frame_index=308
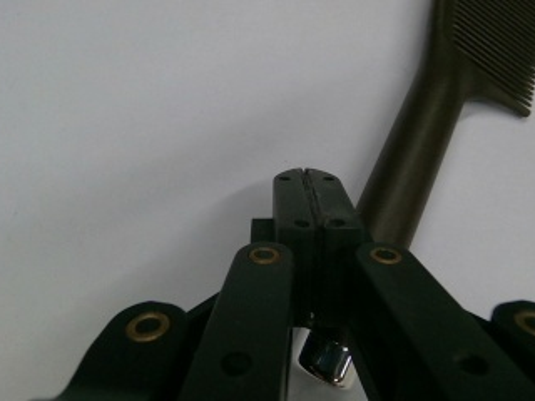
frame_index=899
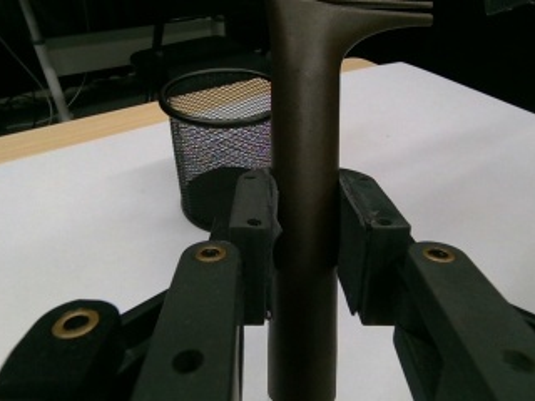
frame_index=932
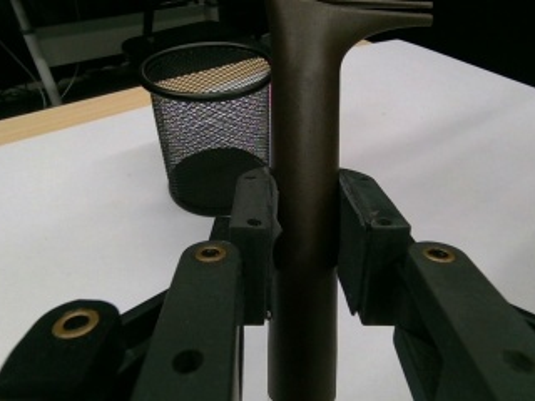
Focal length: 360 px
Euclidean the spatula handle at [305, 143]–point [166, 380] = 5.6 cm
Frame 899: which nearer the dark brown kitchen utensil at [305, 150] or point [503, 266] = the dark brown kitchen utensil at [305, 150]
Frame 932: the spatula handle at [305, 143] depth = 8.4 cm
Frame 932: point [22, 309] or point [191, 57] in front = point [22, 309]
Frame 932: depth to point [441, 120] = 37.9 cm
